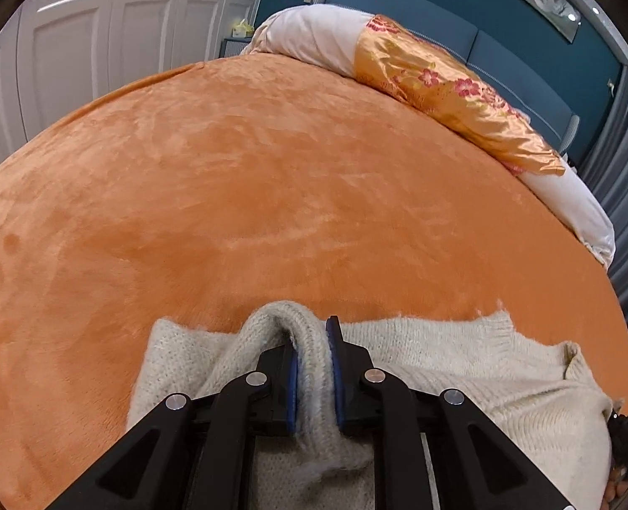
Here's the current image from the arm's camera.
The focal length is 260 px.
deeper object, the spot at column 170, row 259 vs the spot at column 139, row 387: spot at column 170, row 259
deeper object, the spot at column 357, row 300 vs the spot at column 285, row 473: spot at column 357, row 300
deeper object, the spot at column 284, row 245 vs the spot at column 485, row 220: spot at column 485, row 220
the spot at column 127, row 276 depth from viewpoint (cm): 10.3
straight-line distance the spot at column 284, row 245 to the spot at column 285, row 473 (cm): 11.4
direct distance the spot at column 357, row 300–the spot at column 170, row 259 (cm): 10.0
